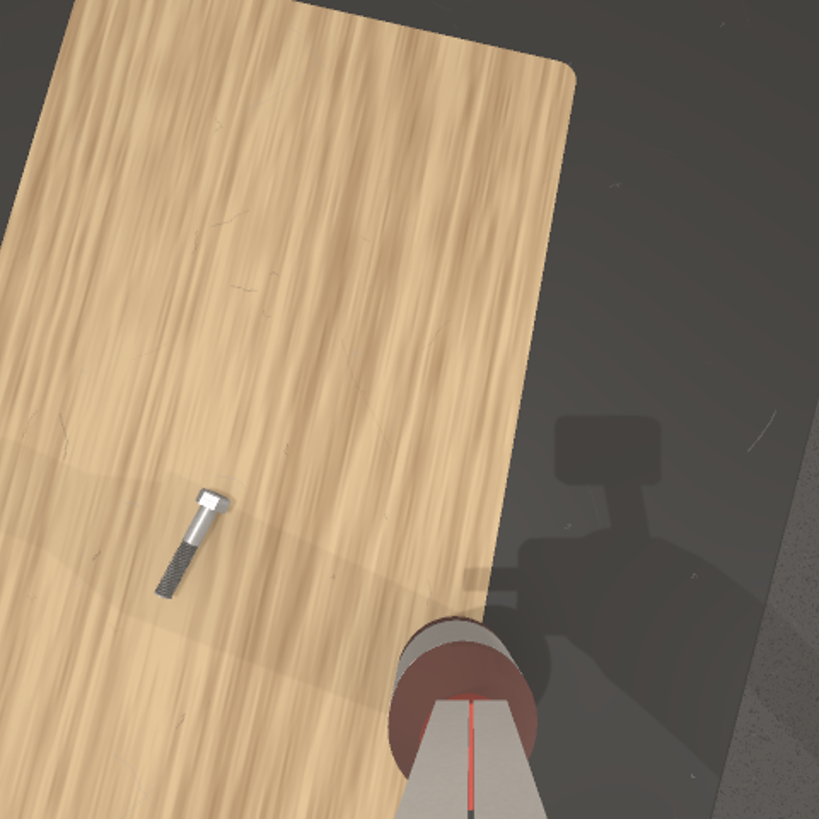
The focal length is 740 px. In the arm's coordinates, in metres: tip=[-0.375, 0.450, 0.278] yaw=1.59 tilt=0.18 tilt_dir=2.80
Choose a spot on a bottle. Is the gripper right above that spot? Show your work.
Bottle: at (454, 674)
Spot straight below the gripper: (440, 589)
Gap right in the picture ≈ 0.003 m
Gap up in the picture ≈ -0.019 m
Picture right, in the arm's axes = (cos(yaw), sin(yaw)) = (cos(1.59), sin(1.59)) = (-0.019, 1.000)
Picture up, in the arm's axes = (-sin(yaw), cos(yaw)) = (-1.000, -0.019)
Move = gap right × picture right + gap up × picture up = 0.003 × (-0.019, 1.000) + (-0.019) × (-1.000, -0.019) = (0.019, 0.003) m
Target = tip + move = (-0.375, 0.450) + (0.019, 0.003) = (-0.356, 0.453) m
Length of the move = √(0.019² + 0.003²) = 0.019 m
Lined up (within 0.02 m)? 0.019 < 0.02, so yes
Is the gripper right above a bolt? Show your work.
Bolt: at (191, 540)
Spot straight below the gripper: (440, 589)
Gap right in the picture ≈ -0.109 m
Gap up in the picture ≈ 0.023 m
Picture right, in the arm's axes = (cos(yaw), sin(yaw)) = (cos(1.59), sin(1.59)) = (-0.019, 1.000)
Picture up, in the arm's axes = (-sin(yaw), cos(yaw)) = (-1.000, -0.019)
Move = gap right × picture right + gap up × picture up = -0.109 × (-0.019, 1.000) + 0.023 × (-1.000, -0.019) = (-0.021, -0.109) m
Target = tip + move = (-0.375, 0.450) + (-0.021, -0.109) = (-0.396, 0.341) m
Length of the move = √((-0.021)² + (-0.109)²) = 0.111 m
Lined up (within 0.02 m)? 0.111 ≥ 0.02, so no
